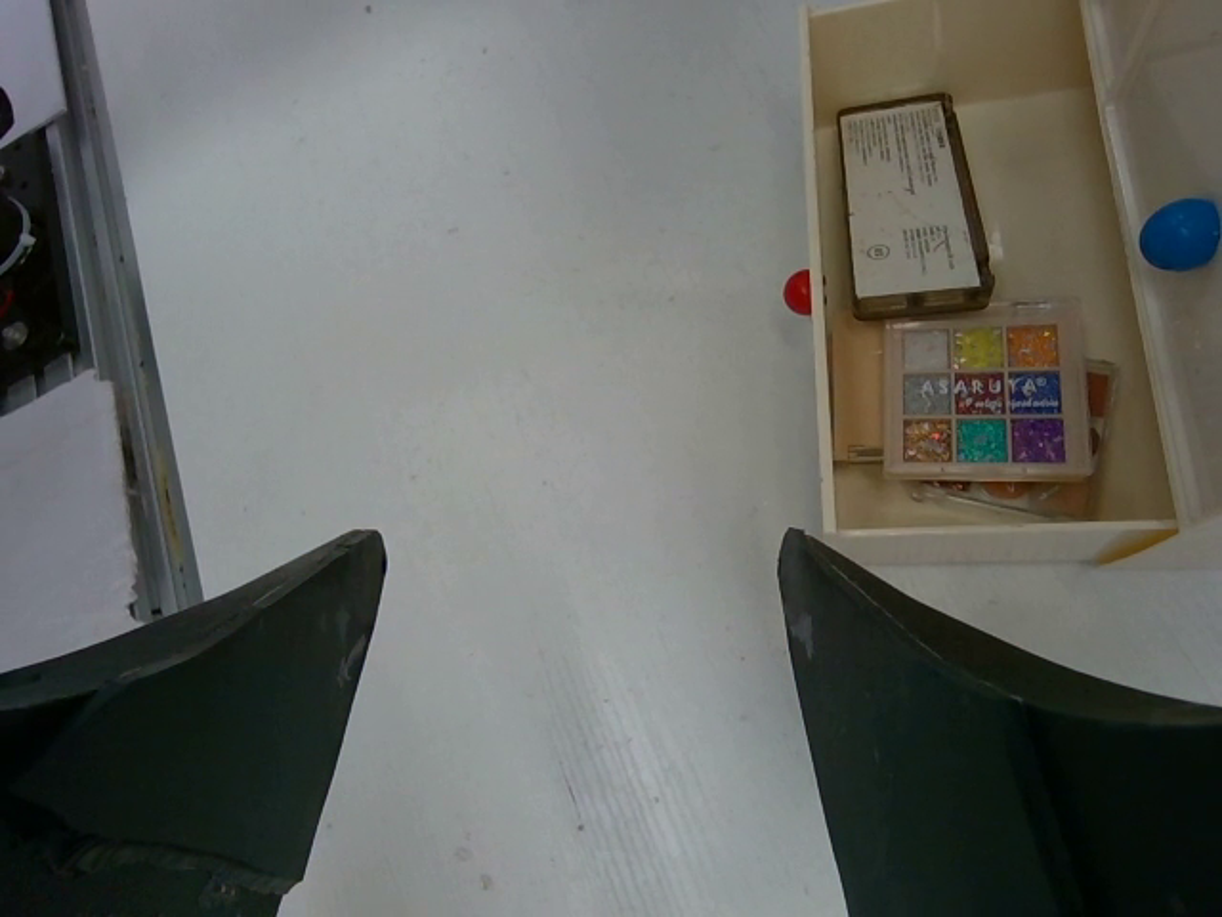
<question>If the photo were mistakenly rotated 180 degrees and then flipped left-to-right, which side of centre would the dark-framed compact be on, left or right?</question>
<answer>right</answer>
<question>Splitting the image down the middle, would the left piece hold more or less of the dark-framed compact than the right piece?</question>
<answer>less</answer>
